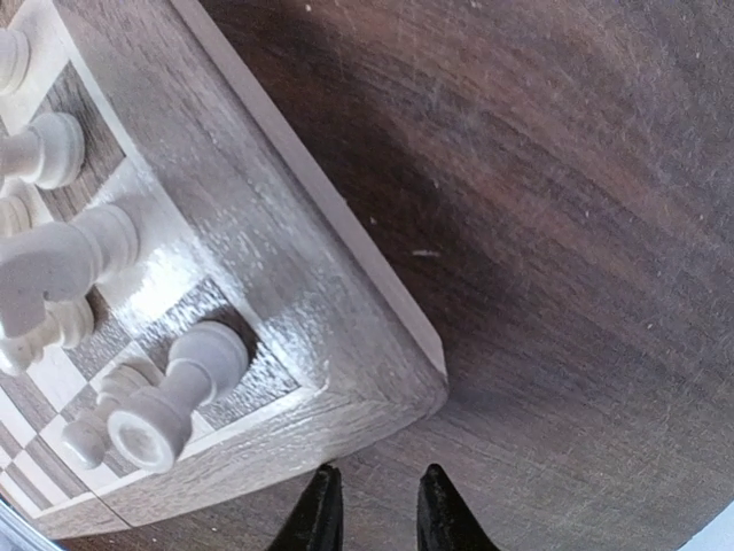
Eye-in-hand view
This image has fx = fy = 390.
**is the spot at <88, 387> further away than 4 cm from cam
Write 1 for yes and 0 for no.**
1

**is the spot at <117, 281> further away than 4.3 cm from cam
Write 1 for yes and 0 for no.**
1

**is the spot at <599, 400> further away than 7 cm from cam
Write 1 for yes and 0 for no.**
1

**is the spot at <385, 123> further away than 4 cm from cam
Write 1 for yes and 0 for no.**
1

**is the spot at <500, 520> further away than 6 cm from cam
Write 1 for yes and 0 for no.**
1

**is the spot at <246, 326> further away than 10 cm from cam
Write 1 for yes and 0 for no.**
0

